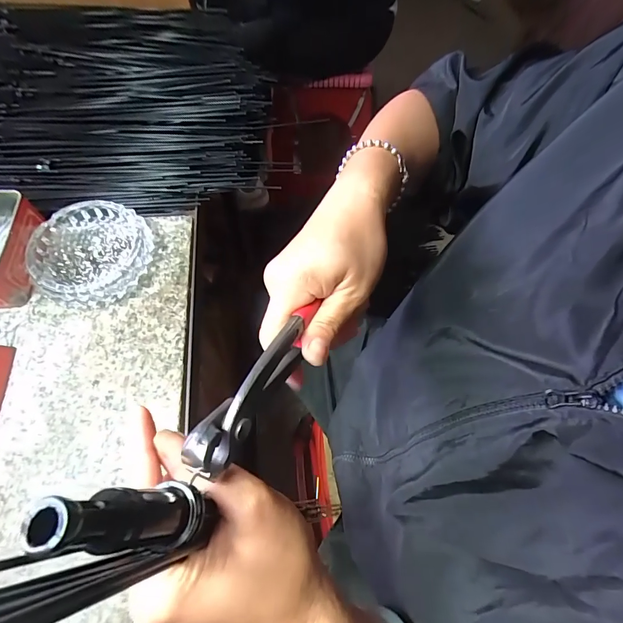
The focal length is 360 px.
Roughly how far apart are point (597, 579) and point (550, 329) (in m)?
0.122

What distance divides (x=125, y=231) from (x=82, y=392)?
181 millimetres

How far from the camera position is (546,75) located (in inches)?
10.02

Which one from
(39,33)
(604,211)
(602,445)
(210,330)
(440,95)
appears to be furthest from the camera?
(210,330)

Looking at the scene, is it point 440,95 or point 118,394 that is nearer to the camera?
point 440,95

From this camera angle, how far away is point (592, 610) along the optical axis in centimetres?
15.1

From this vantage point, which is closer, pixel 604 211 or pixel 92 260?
pixel 604 211

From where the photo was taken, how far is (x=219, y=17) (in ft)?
1.681

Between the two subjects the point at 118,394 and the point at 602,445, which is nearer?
the point at 602,445

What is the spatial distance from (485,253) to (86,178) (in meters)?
0.455

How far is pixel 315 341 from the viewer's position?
20.8 centimetres

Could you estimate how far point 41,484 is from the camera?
0.312 meters

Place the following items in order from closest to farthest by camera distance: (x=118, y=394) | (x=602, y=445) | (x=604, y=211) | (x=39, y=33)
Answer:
(x=602, y=445) → (x=604, y=211) → (x=118, y=394) → (x=39, y=33)

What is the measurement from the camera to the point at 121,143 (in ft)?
1.527

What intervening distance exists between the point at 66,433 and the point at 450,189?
16.42 inches

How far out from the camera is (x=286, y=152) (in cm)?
130.3

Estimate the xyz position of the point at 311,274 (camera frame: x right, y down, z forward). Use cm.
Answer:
(0.0, -2.1, 20.7)

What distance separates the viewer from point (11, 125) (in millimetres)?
456

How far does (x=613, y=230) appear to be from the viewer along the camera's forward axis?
0.193 metres

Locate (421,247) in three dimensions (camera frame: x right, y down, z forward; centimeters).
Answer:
(41.6, -24.2, 137.4)

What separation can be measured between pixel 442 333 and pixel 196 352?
2.951ft

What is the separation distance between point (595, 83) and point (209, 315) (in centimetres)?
99.3

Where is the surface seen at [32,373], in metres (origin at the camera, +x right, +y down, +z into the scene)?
(-0.272, 0.060, 0.355)
